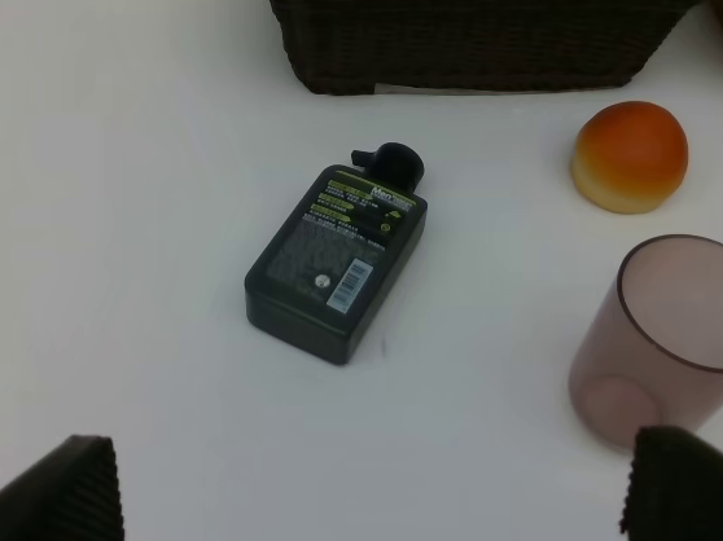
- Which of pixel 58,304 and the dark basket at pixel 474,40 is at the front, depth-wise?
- pixel 58,304
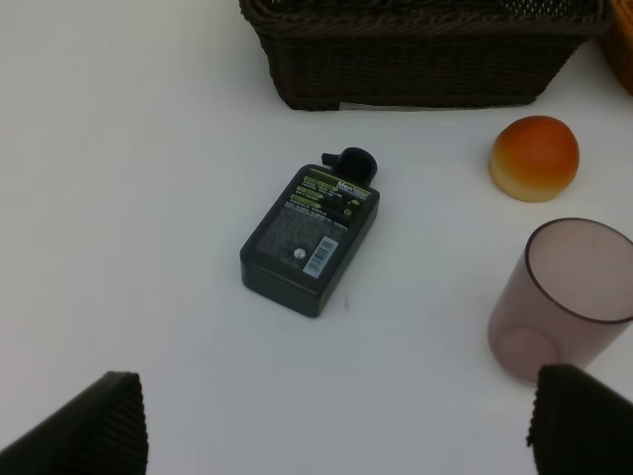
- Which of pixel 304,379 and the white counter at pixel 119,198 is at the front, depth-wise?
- pixel 304,379
